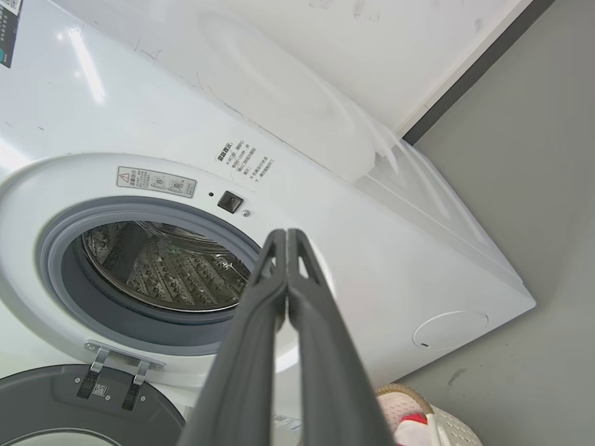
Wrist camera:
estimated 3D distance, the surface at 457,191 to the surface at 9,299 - 874 mm.
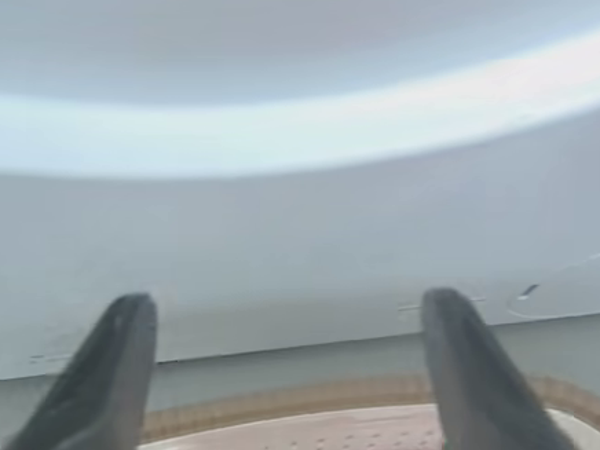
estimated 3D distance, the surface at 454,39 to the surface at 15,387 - 353 mm.
